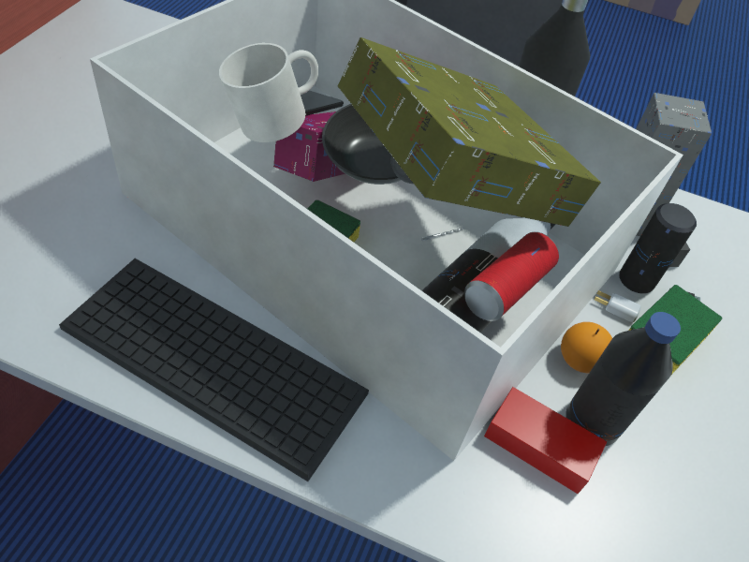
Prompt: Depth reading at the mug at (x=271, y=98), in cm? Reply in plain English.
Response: The camera sees the mug at (x=271, y=98) at a depth of 84.6 cm.

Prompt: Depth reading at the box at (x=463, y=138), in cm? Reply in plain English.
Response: The camera sees the box at (x=463, y=138) at a depth of 66.4 cm.

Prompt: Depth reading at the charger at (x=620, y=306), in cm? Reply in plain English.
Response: The camera sees the charger at (x=620, y=306) at a depth of 92.9 cm.

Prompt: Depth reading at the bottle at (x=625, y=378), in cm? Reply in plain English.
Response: The camera sees the bottle at (x=625, y=378) at a depth of 70.9 cm.

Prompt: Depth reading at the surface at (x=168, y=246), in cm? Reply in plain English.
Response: The camera sees the surface at (x=168, y=246) at a depth of 93.5 cm.

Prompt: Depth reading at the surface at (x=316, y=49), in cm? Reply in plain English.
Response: The camera sees the surface at (x=316, y=49) at a depth of 113.9 cm.

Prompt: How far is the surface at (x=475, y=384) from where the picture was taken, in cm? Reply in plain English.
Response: Relative to the camera, the surface at (x=475, y=384) sits at a depth of 66.6 cm.

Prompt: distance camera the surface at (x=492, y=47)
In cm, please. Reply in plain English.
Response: Along the camera's viewing axis, the surface at (x=492, y=47) is 281.2 cm out.

